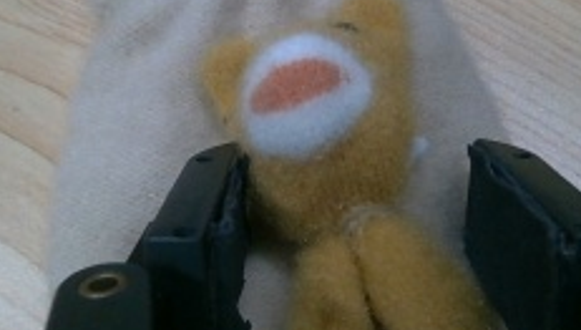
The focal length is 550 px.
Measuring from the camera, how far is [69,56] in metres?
0.13

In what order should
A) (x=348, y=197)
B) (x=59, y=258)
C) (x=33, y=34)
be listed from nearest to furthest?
(x=348, y=197), (x=59, y=258), (x=33, y=34)

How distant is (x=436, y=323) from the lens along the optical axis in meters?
0.08

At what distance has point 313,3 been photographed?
0.342ft

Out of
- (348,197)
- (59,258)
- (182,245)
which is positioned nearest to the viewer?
(182,245)

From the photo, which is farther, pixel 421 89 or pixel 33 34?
pixel 33 34

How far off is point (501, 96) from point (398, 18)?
0.119 ft

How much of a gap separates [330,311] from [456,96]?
0.05 metres

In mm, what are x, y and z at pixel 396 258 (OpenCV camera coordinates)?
(17, 15, 87)

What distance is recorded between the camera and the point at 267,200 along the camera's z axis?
0.09m

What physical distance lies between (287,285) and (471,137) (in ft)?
0.14

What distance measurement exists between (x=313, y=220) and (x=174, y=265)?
2.9 cm

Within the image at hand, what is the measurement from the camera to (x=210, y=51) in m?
0.10

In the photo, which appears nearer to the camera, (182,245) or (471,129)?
(182,245)

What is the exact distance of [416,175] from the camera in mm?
94

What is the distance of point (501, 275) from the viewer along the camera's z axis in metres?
0.08

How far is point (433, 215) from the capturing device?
9.4 cm

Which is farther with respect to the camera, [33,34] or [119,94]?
[33,34]

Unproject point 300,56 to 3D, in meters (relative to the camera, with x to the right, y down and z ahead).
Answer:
(0.002, -0.017, 0.087)

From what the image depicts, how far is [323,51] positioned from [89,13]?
0.07 meters

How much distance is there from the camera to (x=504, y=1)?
12.8 centimetres

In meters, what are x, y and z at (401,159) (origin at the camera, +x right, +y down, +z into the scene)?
(0.018, -0.001, 0.089)
